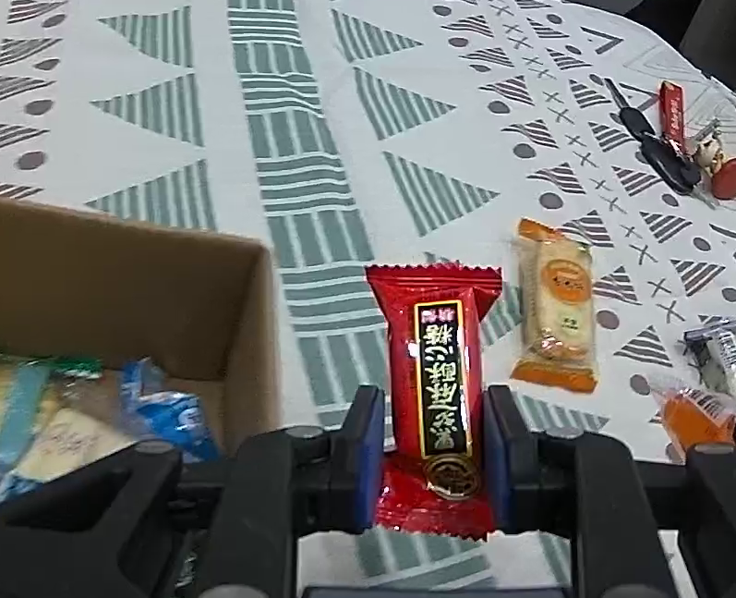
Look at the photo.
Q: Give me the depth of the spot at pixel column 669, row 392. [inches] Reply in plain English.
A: 15.2 inches or so.
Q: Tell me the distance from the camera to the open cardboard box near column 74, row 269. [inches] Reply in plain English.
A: Looks like 9.5 inches.
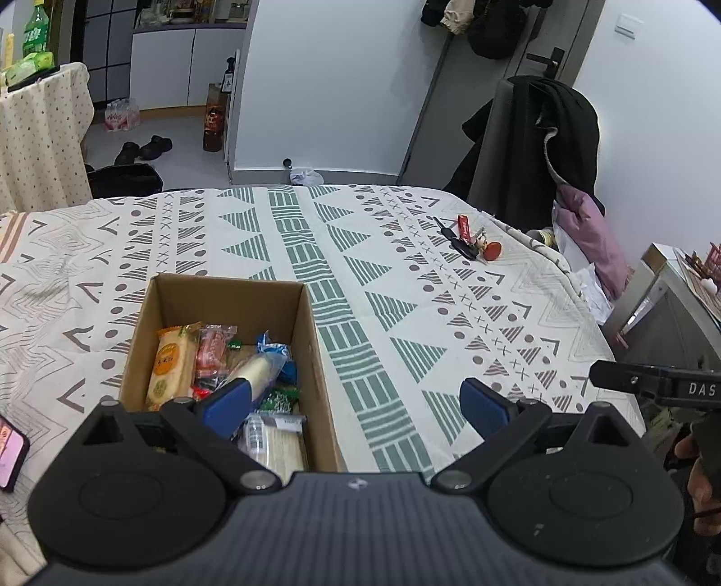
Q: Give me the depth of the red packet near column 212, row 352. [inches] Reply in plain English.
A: 11.5 inches or so.
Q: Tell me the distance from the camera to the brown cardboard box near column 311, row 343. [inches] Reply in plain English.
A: Looks like 10.9 inches.
